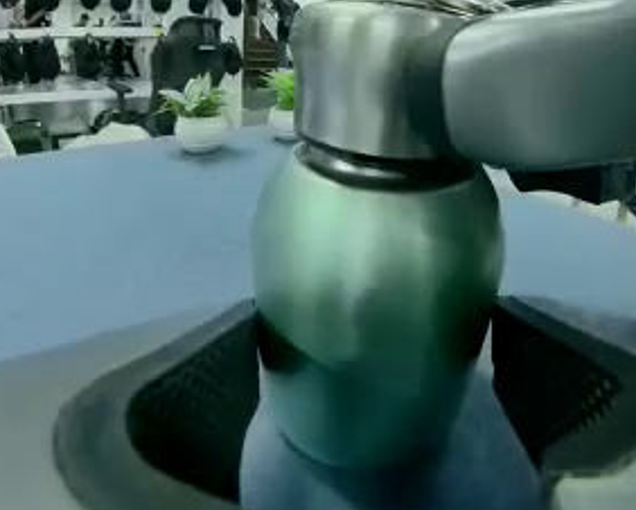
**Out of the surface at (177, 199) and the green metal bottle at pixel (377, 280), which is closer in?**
That would be the green metal bottle at pixel (377, 280).

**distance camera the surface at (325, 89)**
74 mm, roughly.

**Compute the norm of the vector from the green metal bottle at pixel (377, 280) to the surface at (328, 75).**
Approximately 52 mm.

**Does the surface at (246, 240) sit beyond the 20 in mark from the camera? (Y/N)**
N

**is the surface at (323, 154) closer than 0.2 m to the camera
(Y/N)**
Y

